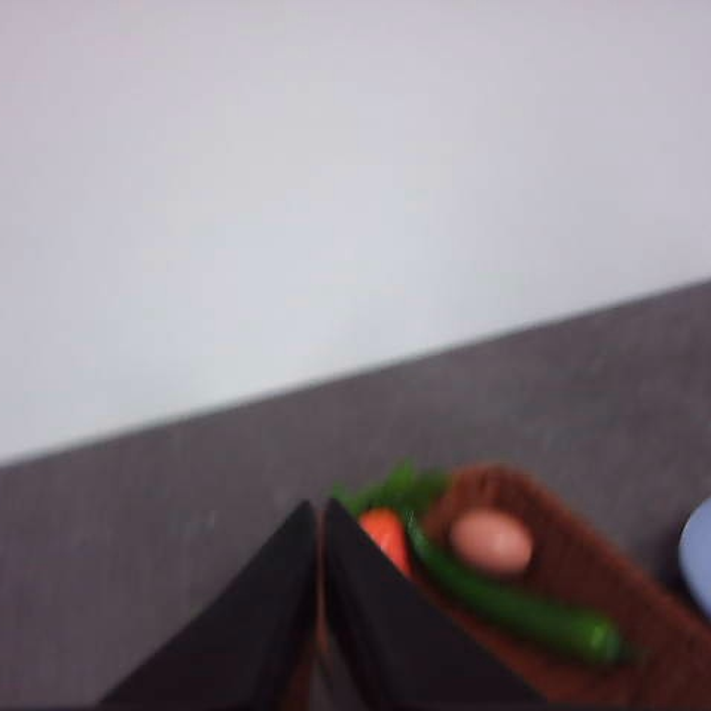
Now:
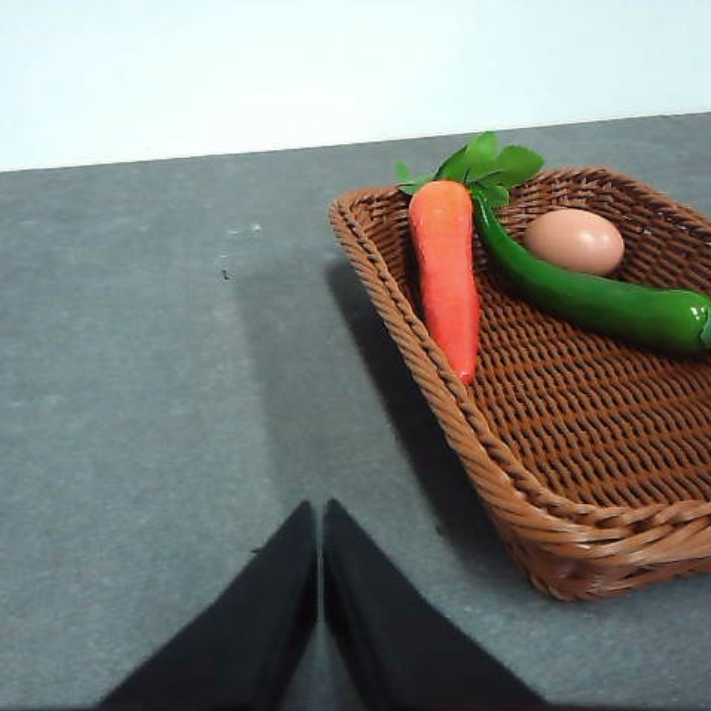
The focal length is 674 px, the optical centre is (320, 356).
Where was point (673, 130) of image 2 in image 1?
[555, 342]
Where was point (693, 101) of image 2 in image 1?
[567, 308]
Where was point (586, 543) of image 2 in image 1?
out of view
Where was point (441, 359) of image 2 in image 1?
out of view
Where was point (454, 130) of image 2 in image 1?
[371, 363]
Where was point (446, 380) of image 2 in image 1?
out of view
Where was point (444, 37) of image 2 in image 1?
[350, 298]
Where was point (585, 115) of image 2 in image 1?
[479, 333]
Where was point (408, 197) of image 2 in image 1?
hidden
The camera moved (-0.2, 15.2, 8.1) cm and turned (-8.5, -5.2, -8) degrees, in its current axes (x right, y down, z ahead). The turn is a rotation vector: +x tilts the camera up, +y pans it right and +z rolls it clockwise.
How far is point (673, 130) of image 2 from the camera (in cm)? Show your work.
Same point in image 1: (555, 342)
Lens distortion: small
With the camera's turn undone = (555, 342) rotated by (8.5, 5.2, 8) degrees = (636, 278)
Parallax in y = 278 − 130 = 148 px
Pixels from centre = 278 − 356 = -78 px
Depth = (focal length × move down − pixels from centre × move ahead) ÷ parallax = (674 × 15.2 − (-78) × 8.1) ÷ 148 = (10244.8 − (-631.8)) ÷ 148 = 10876.6 ÷ 148 = 73.5 cm
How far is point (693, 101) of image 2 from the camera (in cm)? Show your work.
Same point in image 1: (567, 308)
Lens distortion: small
With the camera's turn undone = (567, 308) rotated by (8.5, 5.2, 8) degrees = (656, 244)
Parallax in y = 244 − 101 = 143 px
Pixels from centre = 244 − 356 = -112 px
Depth = (focal length × move down − pixels from centre × move ahead) ÷ parallax = (674 × 15.2 − (-112) × 8.1) ÷ 143 = (10244.8 − (-907.2)) ÷ 143 = 11152 ÷ 143 = 78.0 cm
